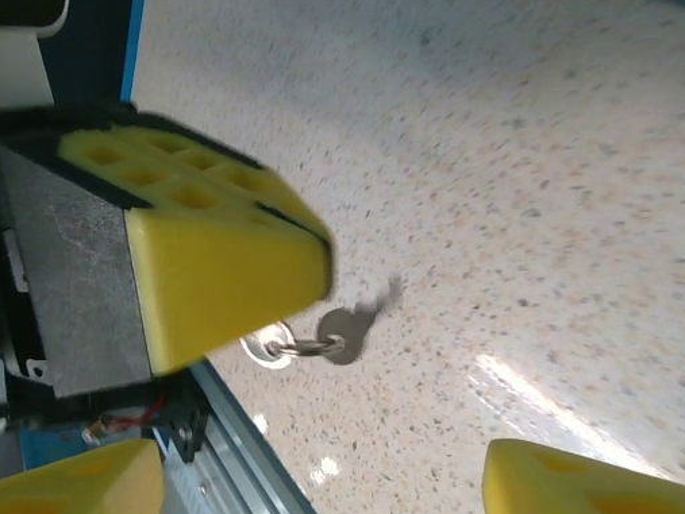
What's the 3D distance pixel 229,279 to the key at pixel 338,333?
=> 0.216 metres
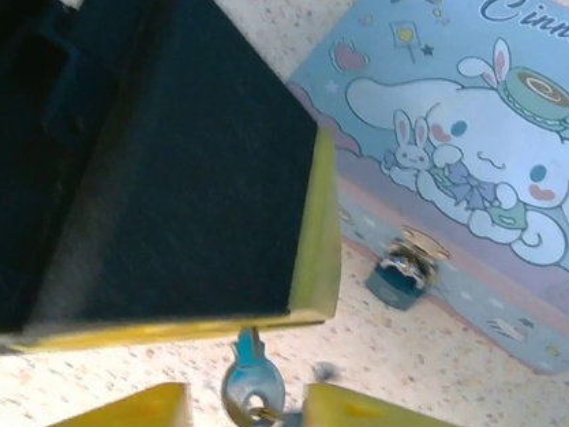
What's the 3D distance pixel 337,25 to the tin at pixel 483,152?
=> 0.086 metres
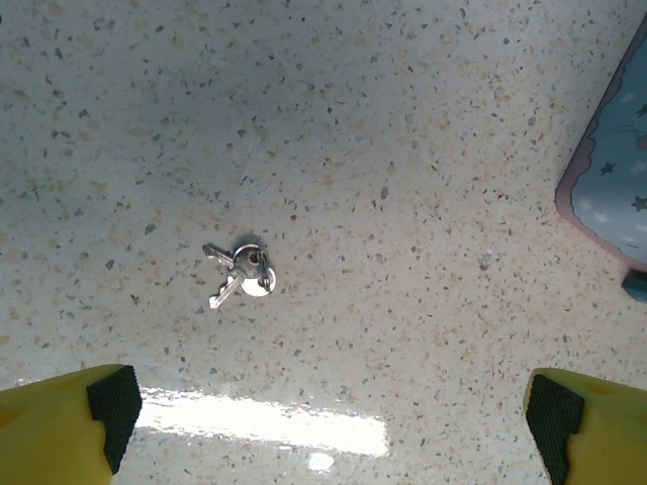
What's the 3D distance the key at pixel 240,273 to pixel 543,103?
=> 0.165 metres
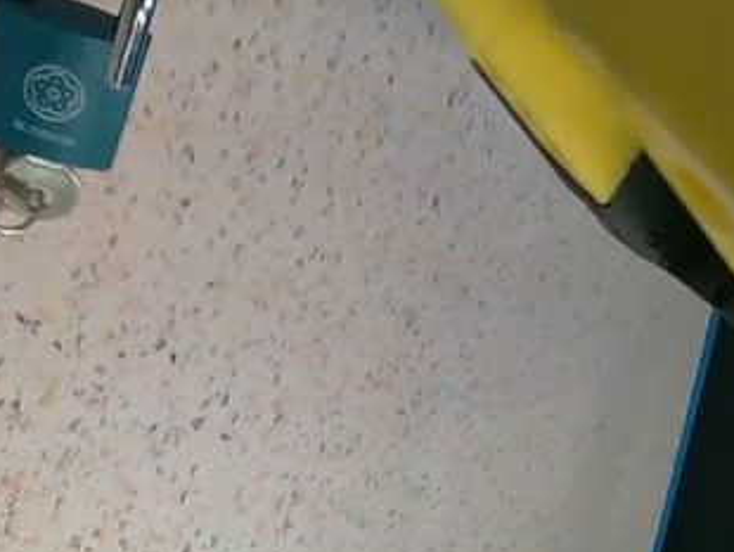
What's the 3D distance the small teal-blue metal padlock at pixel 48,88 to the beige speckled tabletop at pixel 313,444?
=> 0.145 metres
